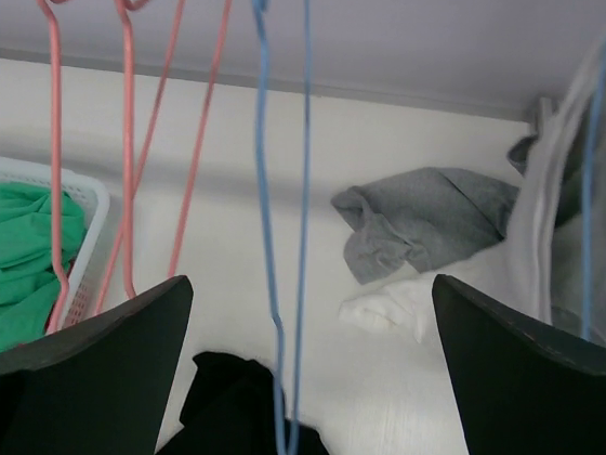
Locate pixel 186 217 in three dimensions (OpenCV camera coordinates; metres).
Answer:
(-0.167, -0.014, 0.612)

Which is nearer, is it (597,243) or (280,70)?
(597,243)

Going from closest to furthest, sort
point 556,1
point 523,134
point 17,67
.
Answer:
point 556,1
point 523,134
point 17,67

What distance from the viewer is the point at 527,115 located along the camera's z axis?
65.3 centimetres

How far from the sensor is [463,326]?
120 mm

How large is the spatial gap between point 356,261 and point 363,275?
0.83 inches

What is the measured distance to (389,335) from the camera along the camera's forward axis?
0.541 meters

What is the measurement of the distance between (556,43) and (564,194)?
0.302 meters

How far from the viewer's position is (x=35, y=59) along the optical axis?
2.448 ft

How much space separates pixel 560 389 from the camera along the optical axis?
72mm

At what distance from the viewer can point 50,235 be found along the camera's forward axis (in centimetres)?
50.7

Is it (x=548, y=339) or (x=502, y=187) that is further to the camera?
(x=502, y=187)

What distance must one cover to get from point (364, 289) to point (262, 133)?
28.4cm

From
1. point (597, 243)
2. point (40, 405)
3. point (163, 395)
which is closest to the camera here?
point (40, 405)

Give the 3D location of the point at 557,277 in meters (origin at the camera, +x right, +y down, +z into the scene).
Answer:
(0.204, 0.040, 0.330)

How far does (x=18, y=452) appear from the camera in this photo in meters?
0.067

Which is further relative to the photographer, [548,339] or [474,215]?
[474,215]

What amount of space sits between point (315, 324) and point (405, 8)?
0.425 metres

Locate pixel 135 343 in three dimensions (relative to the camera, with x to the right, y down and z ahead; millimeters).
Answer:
(-42, 29, 106)

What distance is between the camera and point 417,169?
2.046 feet

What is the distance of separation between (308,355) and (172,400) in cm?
17.9

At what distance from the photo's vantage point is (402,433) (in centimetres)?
49.8

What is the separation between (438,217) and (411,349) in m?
0.183
